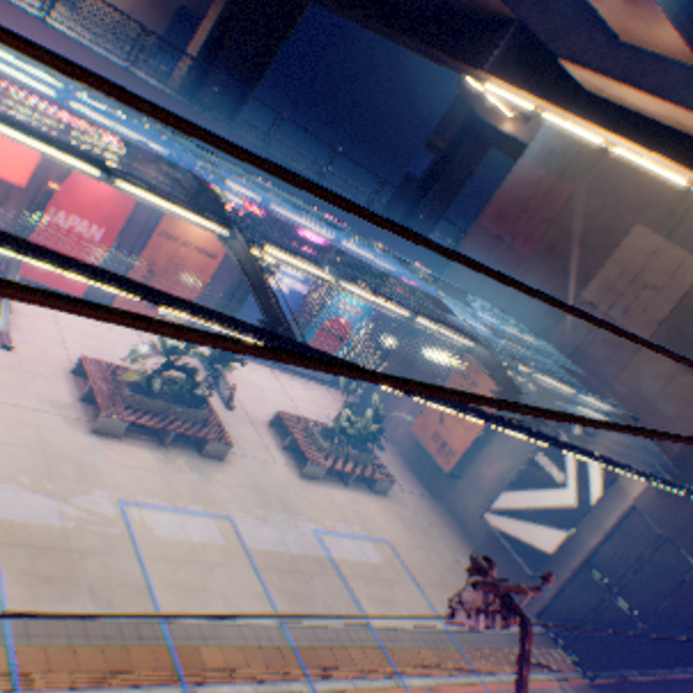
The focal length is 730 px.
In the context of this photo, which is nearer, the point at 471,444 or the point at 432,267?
the point at 471,444

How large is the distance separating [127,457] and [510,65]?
13774 mm

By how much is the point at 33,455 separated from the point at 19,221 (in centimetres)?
851

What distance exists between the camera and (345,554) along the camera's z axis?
20.0m

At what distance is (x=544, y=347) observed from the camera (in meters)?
24.2

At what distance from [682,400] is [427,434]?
907 cm

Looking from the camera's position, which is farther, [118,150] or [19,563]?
[118,150]

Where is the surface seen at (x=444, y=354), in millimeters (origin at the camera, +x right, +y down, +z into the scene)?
(3874, 317, 29256)

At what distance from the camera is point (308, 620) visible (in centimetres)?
1661

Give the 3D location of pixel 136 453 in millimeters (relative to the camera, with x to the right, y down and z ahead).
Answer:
(-5202, 2639, 18198)

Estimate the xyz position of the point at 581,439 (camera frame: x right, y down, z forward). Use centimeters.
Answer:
(741, 293, 2323)

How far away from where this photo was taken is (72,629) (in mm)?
12577

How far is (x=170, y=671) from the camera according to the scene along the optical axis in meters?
13.1

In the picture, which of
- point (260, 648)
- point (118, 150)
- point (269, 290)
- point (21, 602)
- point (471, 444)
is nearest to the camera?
point (269, 290)

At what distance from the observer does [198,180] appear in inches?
544

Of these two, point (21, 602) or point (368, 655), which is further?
point (368, 655)

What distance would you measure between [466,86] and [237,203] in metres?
19.0

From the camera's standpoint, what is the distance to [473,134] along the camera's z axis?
3863 centimetres

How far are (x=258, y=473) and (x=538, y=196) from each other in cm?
1540

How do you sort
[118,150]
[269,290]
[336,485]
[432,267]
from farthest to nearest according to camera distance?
[432,267] > [336,485] > [118,150] > [269,290]

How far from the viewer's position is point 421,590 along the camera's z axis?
20.8 metres

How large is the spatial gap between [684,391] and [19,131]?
19598 mm

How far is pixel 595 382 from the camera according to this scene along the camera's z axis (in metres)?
24.4
